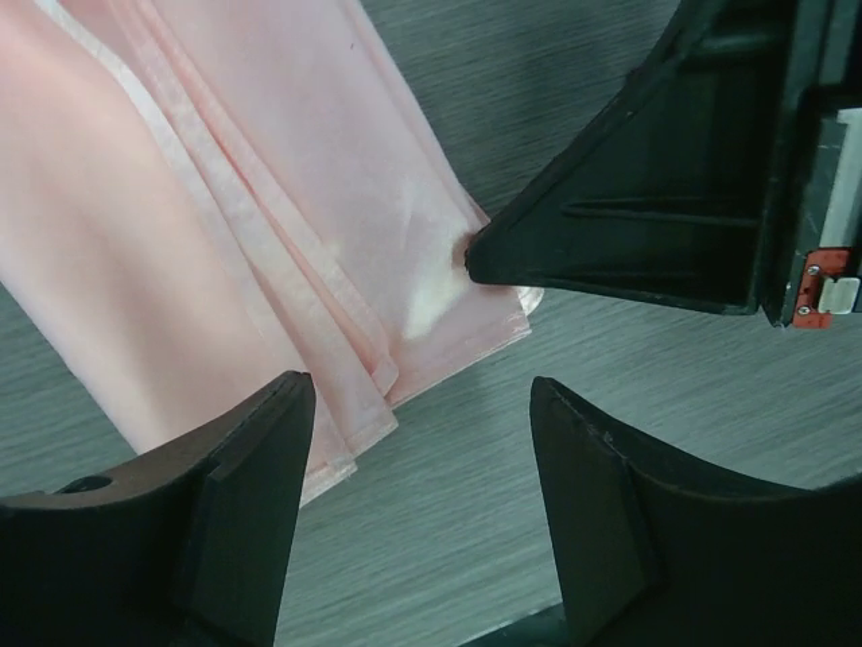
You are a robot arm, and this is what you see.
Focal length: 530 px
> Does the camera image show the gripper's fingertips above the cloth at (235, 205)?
No.
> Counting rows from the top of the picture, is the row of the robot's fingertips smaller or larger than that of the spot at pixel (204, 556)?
The row number is smaller for the robot's fingertips.
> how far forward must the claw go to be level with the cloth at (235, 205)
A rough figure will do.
Ignoring sideways offset, the cloth at (235, 205) is ahead of the fingertips along the tool axis by 71 mm.
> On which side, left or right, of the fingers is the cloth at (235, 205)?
Relative to the end effector, the cloth at (235, 205) falls on the left.
